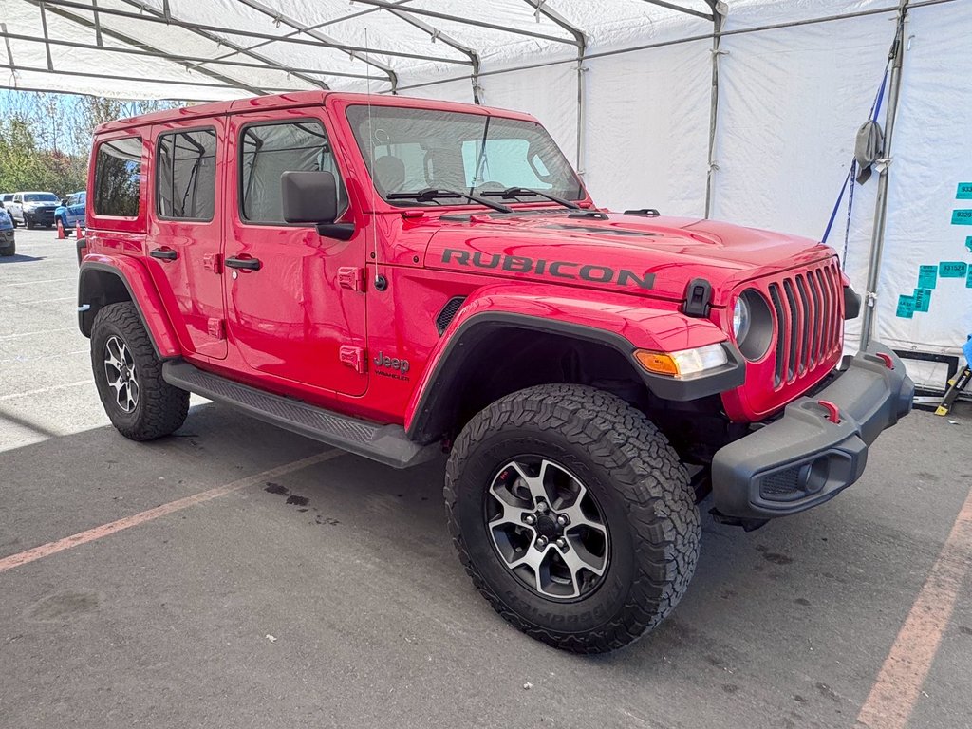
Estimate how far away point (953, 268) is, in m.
5.535
